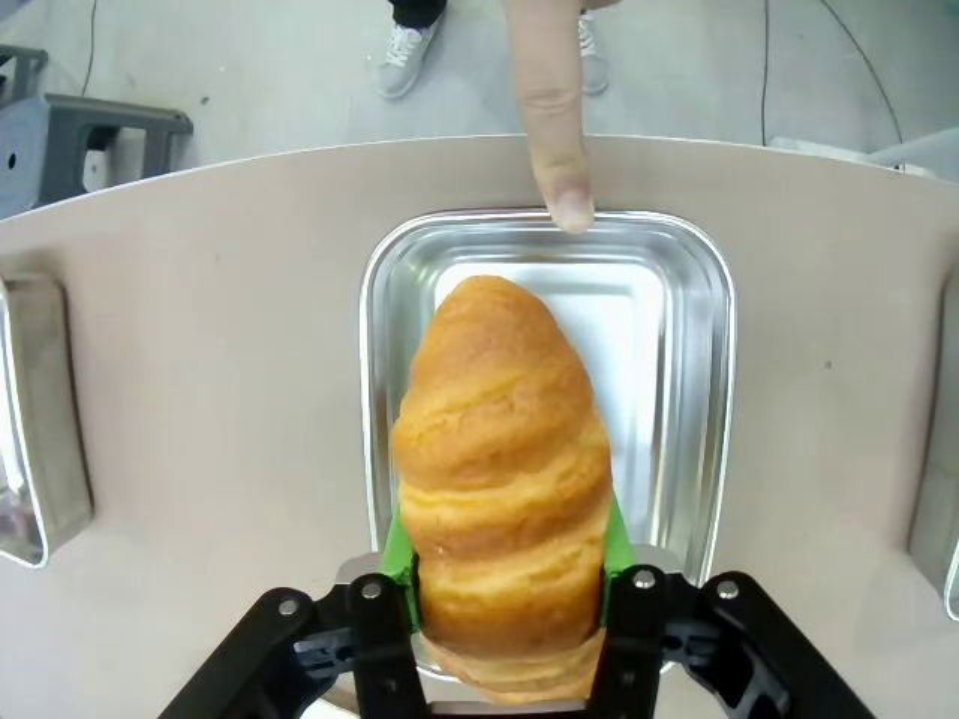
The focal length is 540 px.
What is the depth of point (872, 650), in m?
0.236
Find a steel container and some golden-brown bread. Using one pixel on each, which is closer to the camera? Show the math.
Steel container: at (681, 435), depth ~ 21.0 cm
Golden-brown bread: at (502, 481), depth ~ 10.5 cm
Compare the depths: 10.5 < 21.0
Closer to the camera: golden-brown bread
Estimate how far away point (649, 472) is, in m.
0.229
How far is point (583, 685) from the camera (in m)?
0.117
